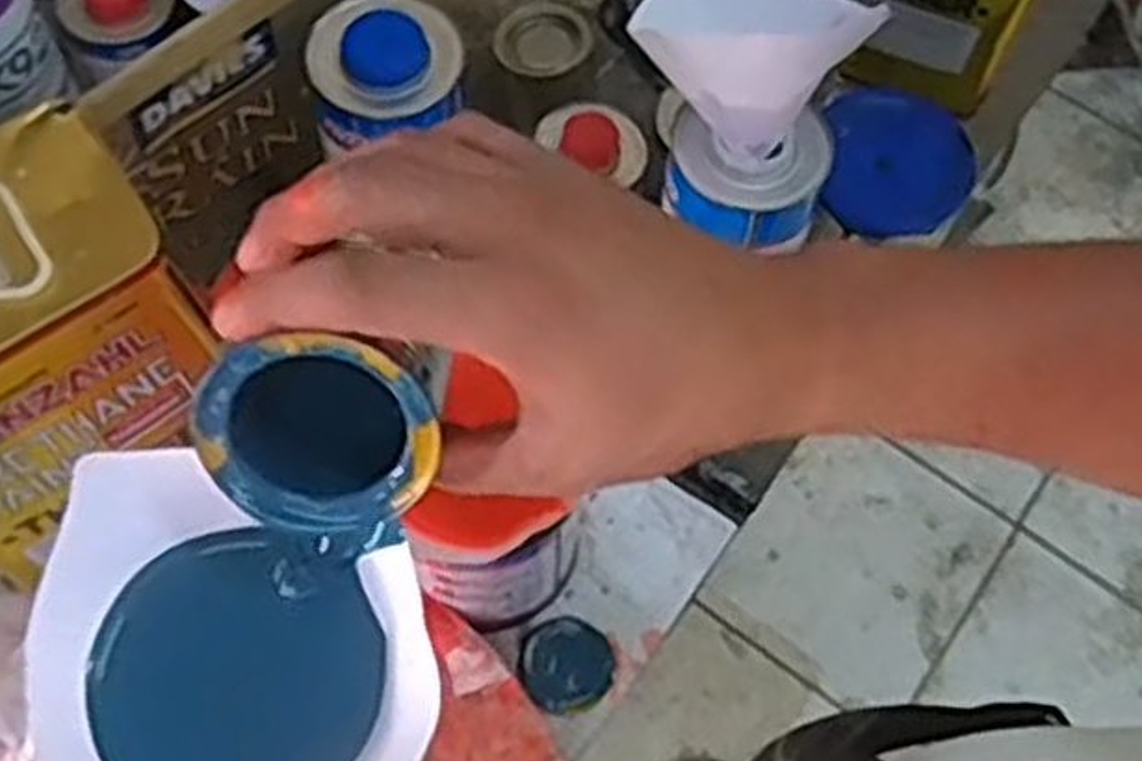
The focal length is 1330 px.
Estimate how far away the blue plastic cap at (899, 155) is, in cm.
80.4
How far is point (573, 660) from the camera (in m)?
0.739
